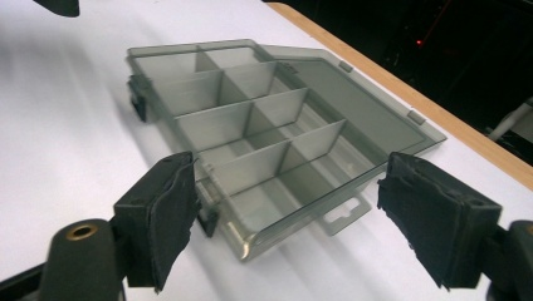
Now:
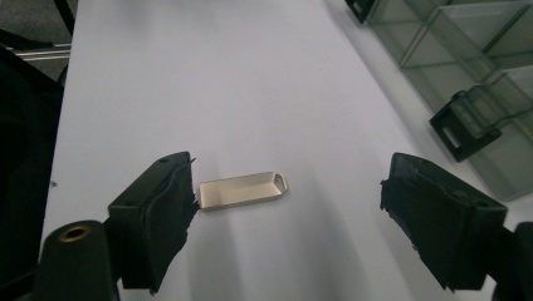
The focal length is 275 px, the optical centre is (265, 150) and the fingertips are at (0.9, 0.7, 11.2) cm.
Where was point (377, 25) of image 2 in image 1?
[156, 123]
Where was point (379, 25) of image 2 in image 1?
[157, 123]
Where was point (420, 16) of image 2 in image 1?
[168, 122]
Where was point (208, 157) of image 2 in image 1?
out of view
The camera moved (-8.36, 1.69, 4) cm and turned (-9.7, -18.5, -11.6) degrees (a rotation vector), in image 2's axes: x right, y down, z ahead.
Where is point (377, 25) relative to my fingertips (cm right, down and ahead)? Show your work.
In image 1: (156, 123)
Lens distortion: small
Without the rotation = (156, 123) rotated by (9.7, 18.5, 11.6) degrees = (259, 66)
Shift in x = 259 - 377 = -118 px
Pixels from centre = 259 - 265 = -6 px
Depth = (focal length * move right - pixels from centre * move ahead) / shift = (275 * (-8.36) - (-6) * 4) / (-118) = (-2299 - (-24)) / (-118) = -2275 / (-118) = 19.3 cm
Right of the camera = (x - centre x) * depth / focal length = (377 - 265) * 19.3 / 275 = 7.9 cm
Down from the camera = (y - centre y) * depth / focal length = (25 - 150) * 19.3 / 275 = -8.8 cm
Offset = (right, down, depth) - fingertips = (7.9, -8.8, 19.3) - (0.9, 0.7, 11.2) = (7.0, -9.5, 8.1) cm
If I closed now, would that point be between the fingertips? no
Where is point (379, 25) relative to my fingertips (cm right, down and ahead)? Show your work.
In image 1: (157, 123)
Lens distortion: small
Without the rotation = (157, 123) rotated by (9.7, 18.5, 11.6) degrees = (260, 66)
Shift in x = 260 - 379 = -119 px
Pixels from centre = 260 - 265 = -5 px
Depth = (focal length * move right - pixels from centre * move ahead) / shift = (275 * (-8.36) - (-5) * 4) / (-119) = (-2299 - (-20)) / (-119) = -2279 / (-119) = 19.2 cm
Right of the camera = (x - centre x) * depth / focal length = (379 - 265) * 19.2 / 275 = 8.0 cm
Down from the camera = (y - centre y) * depth / focal length = (25 - 150) * 19.2 / 275 = -8.7 cm
Offset = (right, down, depth) - fingertips = (8.0, -8.7, 19.2) - (0.9, 0.7, 11.2) = (7.1, -9.4, 8.0) cm
If I closed now, would that point be between the fingertips? no
